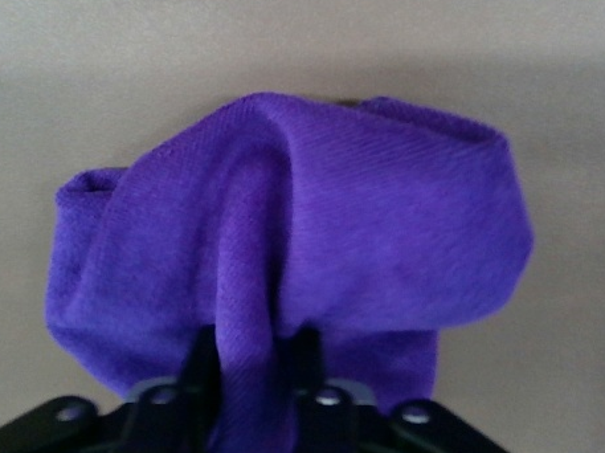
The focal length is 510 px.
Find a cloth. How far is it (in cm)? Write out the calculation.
Position in the image: (367, 223)
Edge pixels: (91, 372), (514, 173)
Size in the image = sqrt((514 - 91)^2 + (372 - 173)^2) = 467 px
Actual size: about 12.6 cm
Distance = focal length * actual size / size in the image = 510 * 12.6 / 467 = 13.8 cm
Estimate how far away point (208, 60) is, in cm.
14.8
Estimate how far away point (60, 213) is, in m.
0.14
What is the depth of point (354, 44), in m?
0.14
